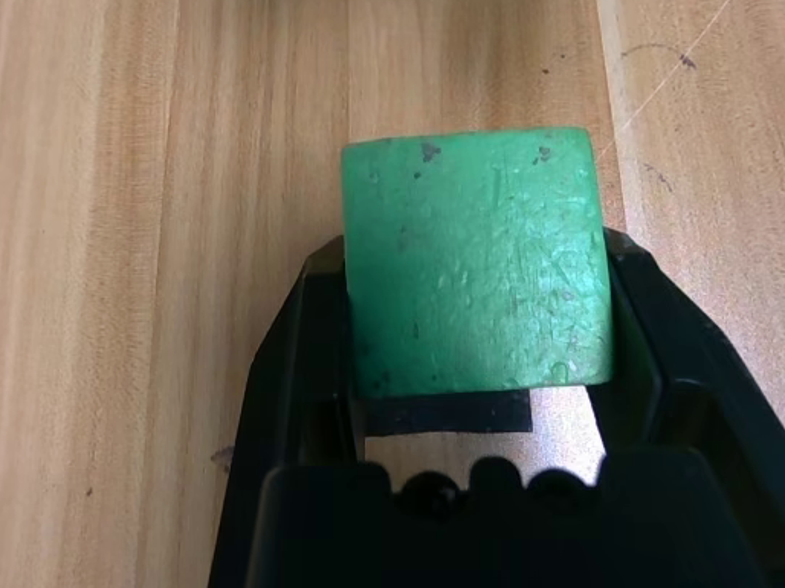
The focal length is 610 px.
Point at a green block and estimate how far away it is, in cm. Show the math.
Location: (478, 274)
Edge pixels: (345, 271), (603, 253)
Span in the image = √((603 - 345)² + (271 - 253)²) = 259 px
True span ≈ 4.3 cm
Depth = focal length × true span / span in the image = 610 × 4.3 / 259 = 10.1 cm
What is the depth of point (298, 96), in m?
0.196
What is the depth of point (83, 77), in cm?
20.1
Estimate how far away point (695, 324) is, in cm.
8.9
